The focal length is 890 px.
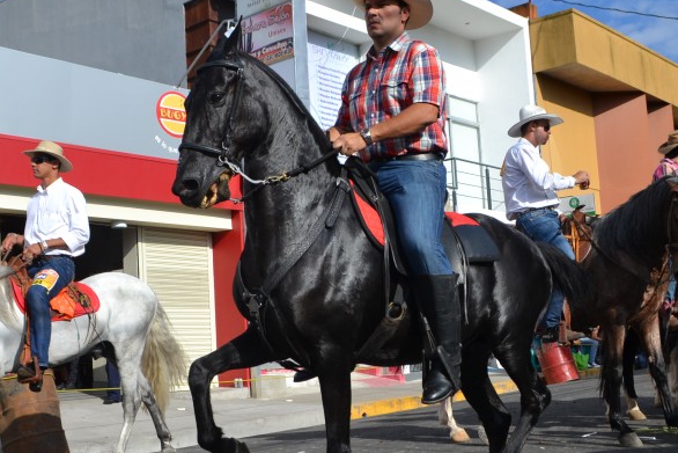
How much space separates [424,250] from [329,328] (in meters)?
0.68

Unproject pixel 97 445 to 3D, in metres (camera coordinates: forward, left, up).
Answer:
(10.14, 2.77, -2.51)

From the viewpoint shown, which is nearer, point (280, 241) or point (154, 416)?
point (280, 241)

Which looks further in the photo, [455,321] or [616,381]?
[616,381]

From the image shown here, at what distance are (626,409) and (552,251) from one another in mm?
3890

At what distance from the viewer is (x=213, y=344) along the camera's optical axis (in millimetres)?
17347

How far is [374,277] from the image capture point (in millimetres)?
4521

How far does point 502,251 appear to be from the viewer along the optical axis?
17.8ft

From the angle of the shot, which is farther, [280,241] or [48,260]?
[48,260]

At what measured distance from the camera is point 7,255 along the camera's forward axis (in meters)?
8.45

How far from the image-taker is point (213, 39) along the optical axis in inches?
723

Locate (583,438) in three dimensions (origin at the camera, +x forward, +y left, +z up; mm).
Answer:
(7916, -2172, -1881)

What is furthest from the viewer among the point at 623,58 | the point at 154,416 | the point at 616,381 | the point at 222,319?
the point at 623,58

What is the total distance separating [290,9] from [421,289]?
13.2 m

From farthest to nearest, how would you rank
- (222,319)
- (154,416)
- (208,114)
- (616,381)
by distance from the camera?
(222,319)
(154,416)
(616,381)
(208,114)

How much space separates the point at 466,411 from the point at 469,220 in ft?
20.9

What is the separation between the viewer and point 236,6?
18.8 metres

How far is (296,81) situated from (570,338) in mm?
8785

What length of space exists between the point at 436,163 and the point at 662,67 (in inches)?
1202

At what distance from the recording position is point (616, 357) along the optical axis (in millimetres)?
7900

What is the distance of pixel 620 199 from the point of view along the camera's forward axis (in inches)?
1199

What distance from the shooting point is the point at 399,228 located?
186 inches

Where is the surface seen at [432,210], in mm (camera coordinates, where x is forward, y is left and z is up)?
(4764, -498, 86)
